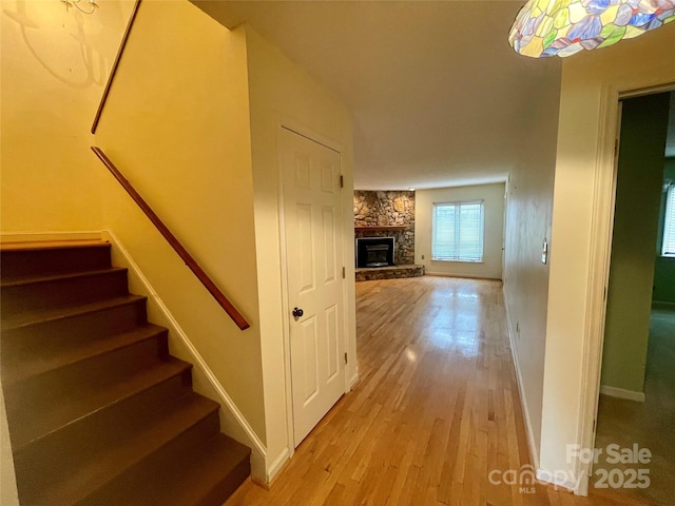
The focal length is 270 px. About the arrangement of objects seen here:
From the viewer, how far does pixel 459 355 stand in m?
2.91

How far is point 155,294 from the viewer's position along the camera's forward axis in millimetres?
1836

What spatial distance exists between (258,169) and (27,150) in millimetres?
2298

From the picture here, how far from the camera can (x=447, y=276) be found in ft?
24.5

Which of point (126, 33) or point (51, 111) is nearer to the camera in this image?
point (126, 33)

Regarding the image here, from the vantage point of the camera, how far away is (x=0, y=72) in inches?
81.8

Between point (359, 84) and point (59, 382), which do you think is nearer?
point (59, 382)

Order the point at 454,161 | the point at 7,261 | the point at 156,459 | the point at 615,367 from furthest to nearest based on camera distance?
the point at 454,161 > the point at 615,367 > the point at 7,261 > the point at 156,459

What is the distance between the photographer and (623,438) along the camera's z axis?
1749 millimetres

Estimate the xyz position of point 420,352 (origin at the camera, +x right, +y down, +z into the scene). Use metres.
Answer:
(0.92, 1.10, 3.01)

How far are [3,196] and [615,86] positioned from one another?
3.96 meters

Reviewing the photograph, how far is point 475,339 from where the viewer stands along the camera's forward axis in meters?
3.30

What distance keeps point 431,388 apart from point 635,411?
1412 mm

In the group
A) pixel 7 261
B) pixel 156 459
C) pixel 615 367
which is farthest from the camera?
pixel 615 367

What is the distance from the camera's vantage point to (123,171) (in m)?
1.92

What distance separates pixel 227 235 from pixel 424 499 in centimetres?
171

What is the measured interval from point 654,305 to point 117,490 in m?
6.65

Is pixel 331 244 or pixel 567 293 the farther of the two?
pixel 331 244

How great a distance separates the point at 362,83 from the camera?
1.84 metres

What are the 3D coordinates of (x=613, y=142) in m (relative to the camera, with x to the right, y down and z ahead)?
(1.25, -0.50, 1.24)

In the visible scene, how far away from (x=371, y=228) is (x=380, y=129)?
487cm

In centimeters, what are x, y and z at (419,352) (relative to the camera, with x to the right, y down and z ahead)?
(91, 110, 301)

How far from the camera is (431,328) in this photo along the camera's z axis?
3738 mm
